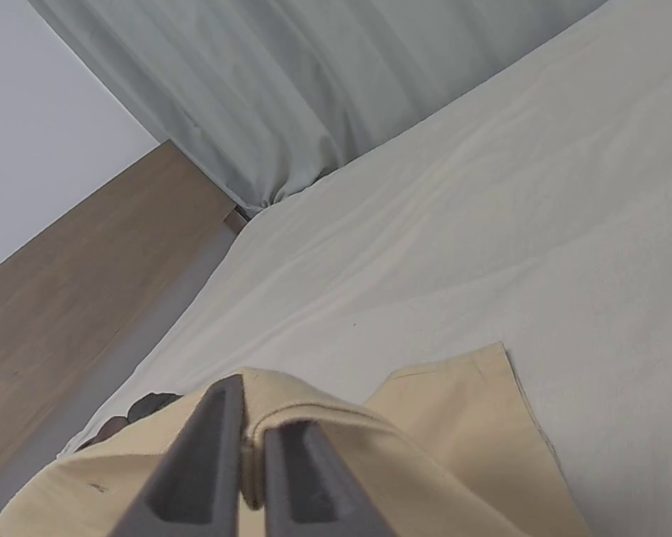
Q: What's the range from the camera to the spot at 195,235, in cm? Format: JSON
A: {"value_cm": 125.8}
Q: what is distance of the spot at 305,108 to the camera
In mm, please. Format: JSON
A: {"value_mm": 1062}
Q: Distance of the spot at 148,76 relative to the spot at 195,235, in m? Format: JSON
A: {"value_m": 0.648}
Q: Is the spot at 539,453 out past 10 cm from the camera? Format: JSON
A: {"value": true}
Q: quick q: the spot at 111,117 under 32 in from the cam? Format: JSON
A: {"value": false}
